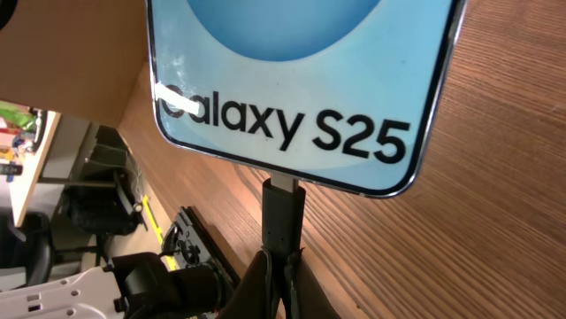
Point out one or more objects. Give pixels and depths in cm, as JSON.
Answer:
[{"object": "charger", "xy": [285, 213], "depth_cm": 8.3}]

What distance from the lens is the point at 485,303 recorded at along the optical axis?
23.9cm

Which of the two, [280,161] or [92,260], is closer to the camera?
[280,161]

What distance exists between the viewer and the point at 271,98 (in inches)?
2.56

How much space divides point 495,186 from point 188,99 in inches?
10.77

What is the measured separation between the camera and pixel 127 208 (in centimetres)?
215.8

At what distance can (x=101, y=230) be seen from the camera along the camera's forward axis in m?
2.045

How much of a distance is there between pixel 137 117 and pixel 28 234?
6.328 feet

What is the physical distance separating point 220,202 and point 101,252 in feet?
8.121

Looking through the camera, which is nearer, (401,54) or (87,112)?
(401,54)

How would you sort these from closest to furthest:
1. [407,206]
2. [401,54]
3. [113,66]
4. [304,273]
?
[401,54]
[304,273]
[407,206]
[113,66]

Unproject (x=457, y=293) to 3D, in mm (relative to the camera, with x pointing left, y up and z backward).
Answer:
(-157, -120, -252)

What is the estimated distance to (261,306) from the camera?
6.0 cm

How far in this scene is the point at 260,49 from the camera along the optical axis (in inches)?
2.49

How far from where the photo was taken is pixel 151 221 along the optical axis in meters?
2.009

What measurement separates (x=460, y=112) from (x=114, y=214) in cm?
234.2

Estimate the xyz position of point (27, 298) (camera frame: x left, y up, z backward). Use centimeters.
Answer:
(21.8, -12.0, -24.6)

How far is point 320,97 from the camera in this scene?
60 millimetres
